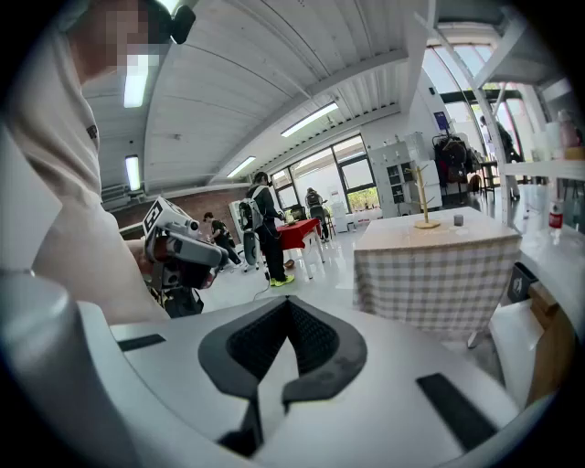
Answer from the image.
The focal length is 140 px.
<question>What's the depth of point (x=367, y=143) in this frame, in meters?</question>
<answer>2.974</answer>
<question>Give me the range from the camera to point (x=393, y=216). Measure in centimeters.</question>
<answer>281.8</answer>
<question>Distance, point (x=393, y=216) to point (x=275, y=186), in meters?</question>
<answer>4.188</answer>
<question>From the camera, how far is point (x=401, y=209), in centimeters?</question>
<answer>267.3</answer>
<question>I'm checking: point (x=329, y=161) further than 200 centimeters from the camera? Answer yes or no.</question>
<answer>yes</answer>
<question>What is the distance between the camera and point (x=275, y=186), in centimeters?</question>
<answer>533.0</answer>
